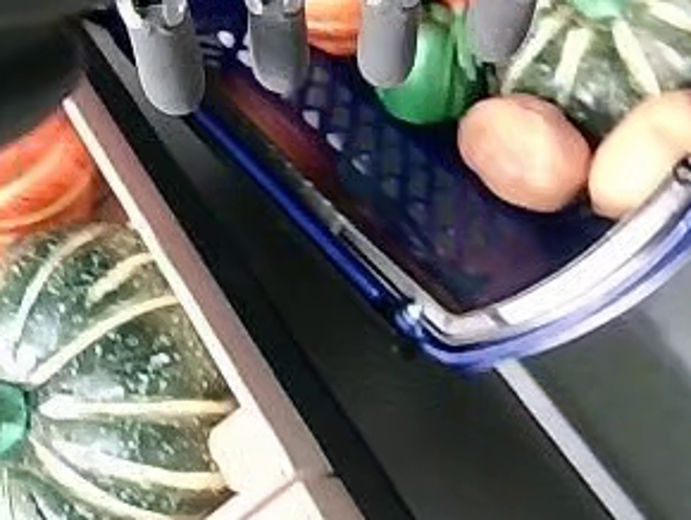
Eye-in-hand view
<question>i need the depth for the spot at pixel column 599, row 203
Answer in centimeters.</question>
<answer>roughly 46.9 cm</answer>
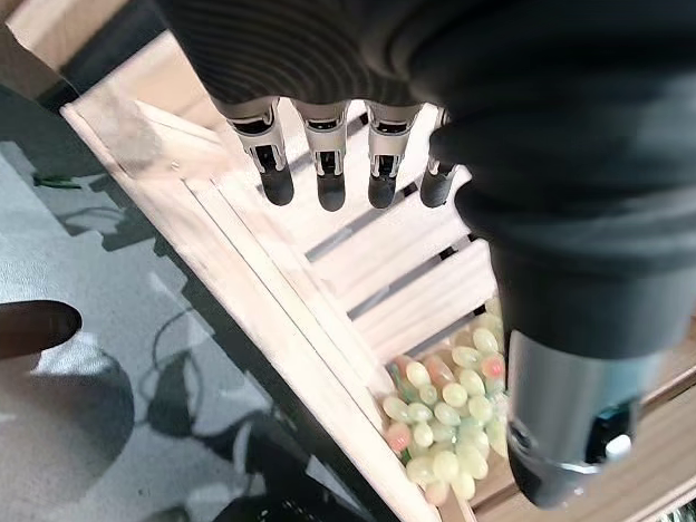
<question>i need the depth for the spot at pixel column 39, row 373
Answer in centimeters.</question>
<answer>roughly 51.1 cm</answer>
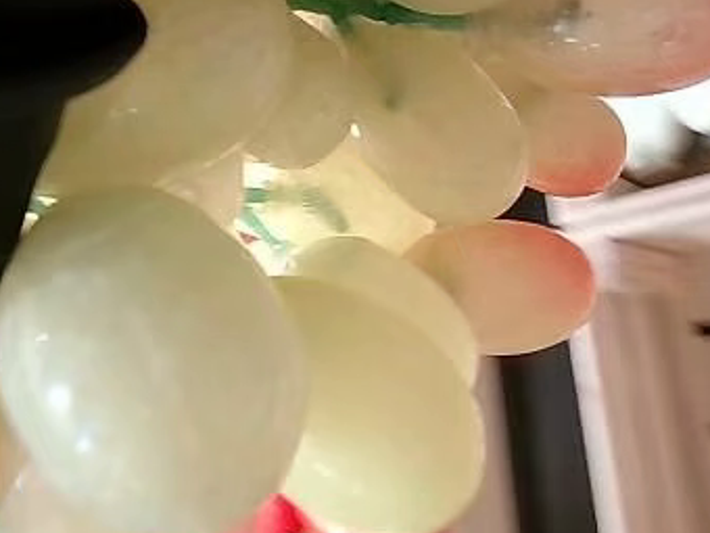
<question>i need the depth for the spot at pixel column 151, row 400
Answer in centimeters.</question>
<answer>roughly 6.5 cm</answer>
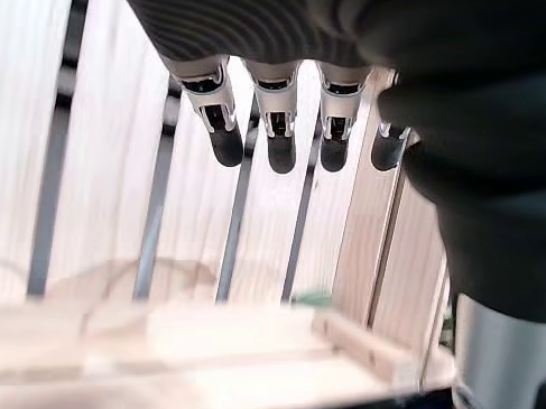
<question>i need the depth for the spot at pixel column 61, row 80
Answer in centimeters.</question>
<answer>roughly 28.6 cm</answer>
